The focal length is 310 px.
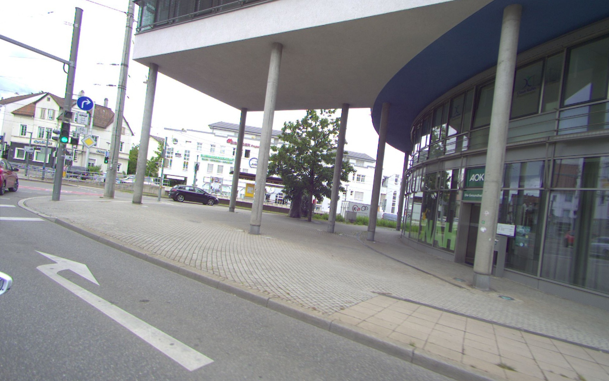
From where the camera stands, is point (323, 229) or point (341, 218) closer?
point (323, 229)

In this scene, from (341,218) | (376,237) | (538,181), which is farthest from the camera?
(341,218)

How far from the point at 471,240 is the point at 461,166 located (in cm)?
343

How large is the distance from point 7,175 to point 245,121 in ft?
40.6

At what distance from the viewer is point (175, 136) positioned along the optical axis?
53.0m

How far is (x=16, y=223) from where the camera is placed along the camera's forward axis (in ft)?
26.6

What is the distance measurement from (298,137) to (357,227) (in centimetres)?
848

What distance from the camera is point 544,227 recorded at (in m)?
8.75

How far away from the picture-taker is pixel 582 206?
28.3 ft

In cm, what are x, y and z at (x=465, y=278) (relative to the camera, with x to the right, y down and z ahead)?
(461, 220, 907)

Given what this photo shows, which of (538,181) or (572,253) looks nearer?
(572,253)

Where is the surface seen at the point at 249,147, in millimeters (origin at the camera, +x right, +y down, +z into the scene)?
(-9835, -8637, 54341)

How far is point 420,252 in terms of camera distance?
1387 centimetres

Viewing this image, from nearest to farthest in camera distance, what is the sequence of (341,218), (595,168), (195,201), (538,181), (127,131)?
1. (595,168)
2. (538,181)
3. (195,201)
4. (341,218)
5. (127,131)

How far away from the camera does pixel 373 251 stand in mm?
12236

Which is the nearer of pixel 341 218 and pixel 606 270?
pixel 606 270

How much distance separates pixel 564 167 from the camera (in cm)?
903

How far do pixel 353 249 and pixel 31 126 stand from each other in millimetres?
64096

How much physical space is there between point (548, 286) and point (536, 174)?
11.1 feet

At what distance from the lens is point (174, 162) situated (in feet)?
174

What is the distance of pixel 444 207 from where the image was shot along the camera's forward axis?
45.7ft

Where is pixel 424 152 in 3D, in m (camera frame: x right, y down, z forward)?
(5.95, -2.23, 15.68)

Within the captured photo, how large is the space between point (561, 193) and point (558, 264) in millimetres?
1961
